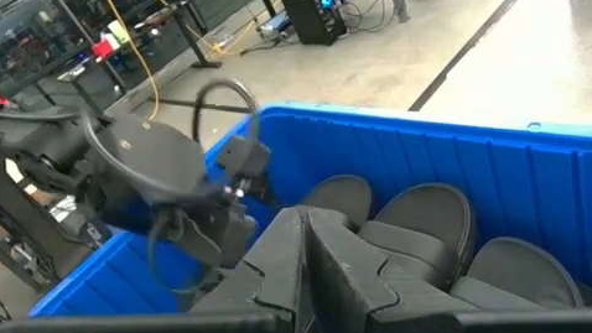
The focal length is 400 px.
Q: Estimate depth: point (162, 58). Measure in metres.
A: ~5.025 metres
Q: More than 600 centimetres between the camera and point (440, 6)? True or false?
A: false
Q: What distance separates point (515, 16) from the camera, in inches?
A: ~104.1 inches
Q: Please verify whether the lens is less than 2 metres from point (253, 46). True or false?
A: false
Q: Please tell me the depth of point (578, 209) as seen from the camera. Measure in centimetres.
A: ~34.9 centimetres
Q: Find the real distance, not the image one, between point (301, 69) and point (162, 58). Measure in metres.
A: ~2.357 metres
